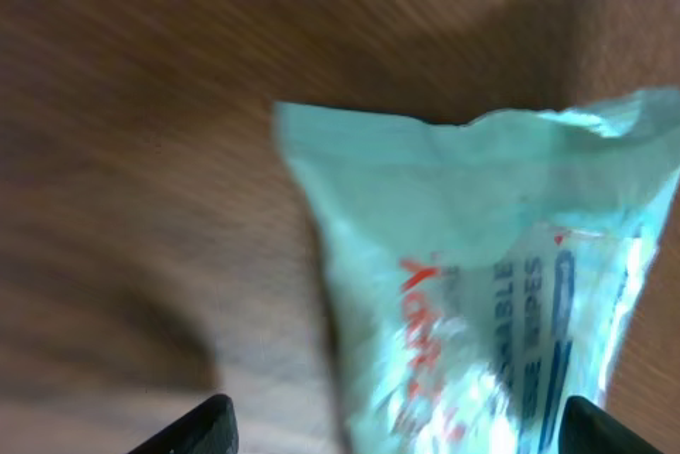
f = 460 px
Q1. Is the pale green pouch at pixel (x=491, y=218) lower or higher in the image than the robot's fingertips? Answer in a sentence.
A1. In the image, the pale green pouch at pixel (x=491, y=218) appears higher than the robot's fingertips.

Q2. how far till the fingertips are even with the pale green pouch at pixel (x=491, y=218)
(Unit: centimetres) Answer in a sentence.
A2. Ignoring sideways offset, the pale green pouch at pixel (x=491, y=218) is ahead of the fingertips along the tool axis by 2.6 cm.

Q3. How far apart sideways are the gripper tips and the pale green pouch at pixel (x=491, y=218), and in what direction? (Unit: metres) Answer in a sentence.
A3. I need to move sideways to line up with the pale green pouch at pixel (x=491, y=218), and the move is 0.022 m to the right.

